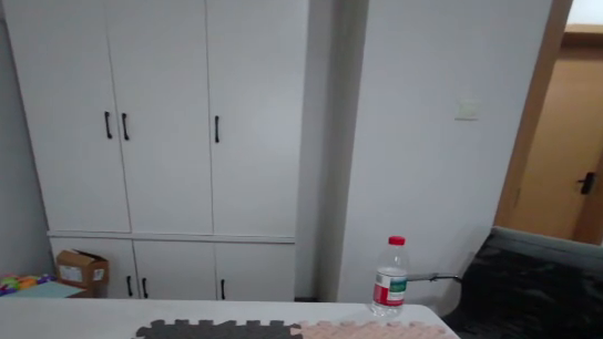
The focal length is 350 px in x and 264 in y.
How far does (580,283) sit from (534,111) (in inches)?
33.56

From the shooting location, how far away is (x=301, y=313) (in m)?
0.68

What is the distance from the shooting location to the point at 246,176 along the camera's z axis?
1.47m

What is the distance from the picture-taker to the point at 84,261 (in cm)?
133.6

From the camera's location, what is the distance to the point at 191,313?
0.66 meters

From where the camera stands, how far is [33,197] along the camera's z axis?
4.824 feet

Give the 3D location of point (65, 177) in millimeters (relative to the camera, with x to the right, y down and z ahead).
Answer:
(-1028, 47, 1484)

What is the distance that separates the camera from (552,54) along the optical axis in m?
1.37

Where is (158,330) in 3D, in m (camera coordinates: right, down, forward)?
(-0.275, 0.402, 0.575)

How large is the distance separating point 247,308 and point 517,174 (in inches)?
53.27

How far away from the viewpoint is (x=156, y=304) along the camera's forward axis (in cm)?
71.0

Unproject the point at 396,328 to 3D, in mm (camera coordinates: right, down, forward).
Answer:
(190, 410, 615)

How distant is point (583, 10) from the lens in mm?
3194

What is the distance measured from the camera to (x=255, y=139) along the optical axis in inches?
56.57
